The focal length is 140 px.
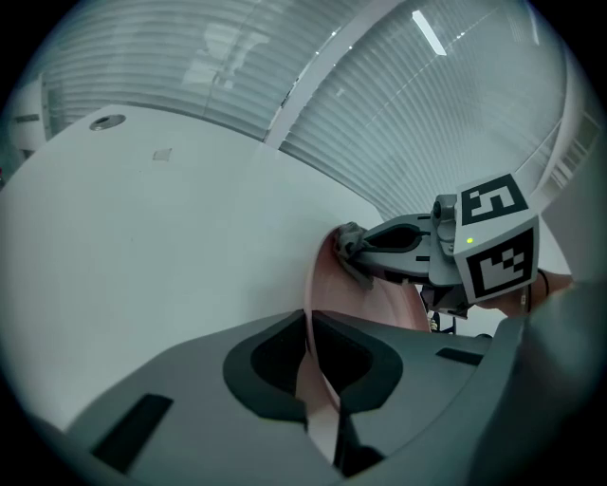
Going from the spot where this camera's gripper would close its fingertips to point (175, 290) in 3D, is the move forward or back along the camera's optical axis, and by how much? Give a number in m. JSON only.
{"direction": "back", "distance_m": 0.031}

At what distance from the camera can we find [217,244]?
0.381 ft

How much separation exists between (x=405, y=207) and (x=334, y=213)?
17.69 inches

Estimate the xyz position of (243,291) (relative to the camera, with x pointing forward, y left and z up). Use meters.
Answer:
(0.110, 0.051, -0.041)

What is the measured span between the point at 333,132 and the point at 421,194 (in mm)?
436

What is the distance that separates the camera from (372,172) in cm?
37.6

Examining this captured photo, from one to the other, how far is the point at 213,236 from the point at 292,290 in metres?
0.090

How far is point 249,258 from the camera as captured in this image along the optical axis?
5.06 inches

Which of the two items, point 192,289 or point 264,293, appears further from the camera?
point 264,293

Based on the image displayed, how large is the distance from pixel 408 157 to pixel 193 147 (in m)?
0.512

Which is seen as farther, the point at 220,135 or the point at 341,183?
the point at 341,183

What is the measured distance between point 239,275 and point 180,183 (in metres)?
0.119

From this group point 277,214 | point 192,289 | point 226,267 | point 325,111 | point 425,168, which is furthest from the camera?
point 425,168

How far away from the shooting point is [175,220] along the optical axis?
101mm

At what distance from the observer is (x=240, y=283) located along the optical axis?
0.368 ft

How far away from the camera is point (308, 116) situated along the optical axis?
24.5cm

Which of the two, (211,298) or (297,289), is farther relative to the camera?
(297,289)

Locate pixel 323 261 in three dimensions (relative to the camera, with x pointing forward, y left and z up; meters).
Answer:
(0.156, -0.021, -0.021)

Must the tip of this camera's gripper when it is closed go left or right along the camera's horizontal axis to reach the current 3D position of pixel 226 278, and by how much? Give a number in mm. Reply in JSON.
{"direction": "left", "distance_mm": 72}

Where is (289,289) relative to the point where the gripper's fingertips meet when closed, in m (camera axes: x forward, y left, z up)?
(0.026, 0.023, 0.008)

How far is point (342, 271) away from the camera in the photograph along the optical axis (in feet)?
0.565

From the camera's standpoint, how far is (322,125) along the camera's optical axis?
0.867 feet

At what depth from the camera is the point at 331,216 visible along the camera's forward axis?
0.817 ft

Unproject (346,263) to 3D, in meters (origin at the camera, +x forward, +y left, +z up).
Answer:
(0.169, -0.051, -0.026)

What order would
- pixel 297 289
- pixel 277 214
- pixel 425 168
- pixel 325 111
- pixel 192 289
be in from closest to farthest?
pixel 192 289 < pixel 297 289 < pixel 277 214 < pixel 325 111 < pixel 425 168

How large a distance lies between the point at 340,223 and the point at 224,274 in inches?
8.10

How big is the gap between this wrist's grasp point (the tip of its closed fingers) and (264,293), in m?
0.045
